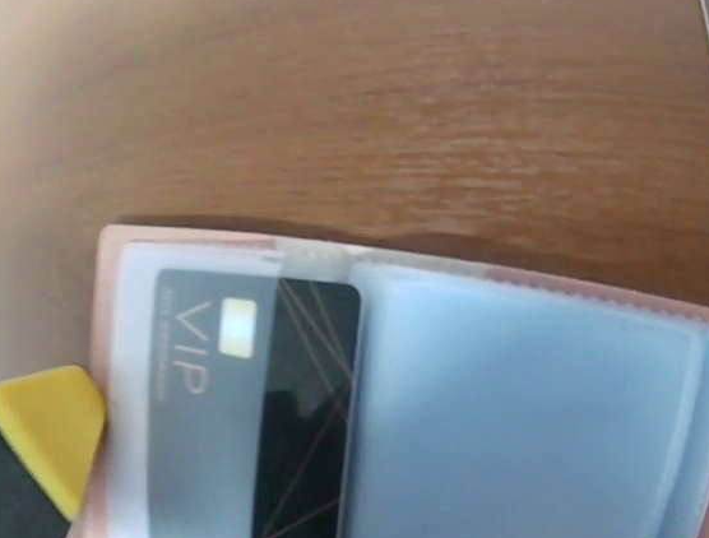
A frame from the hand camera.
which nearer the spot at (185,441) or the spot at (562,91):
the spot at (562,91)
viewer distance to the spot at (110,485):
12.9 cm
the spot at (554,51) z distance from camera:
9.3 cm
the spot at (612,259)/the spot at (360,27) farther from lens:
the spot at (360,27)
depth reading for the spot at (265,421):
10.6 cm
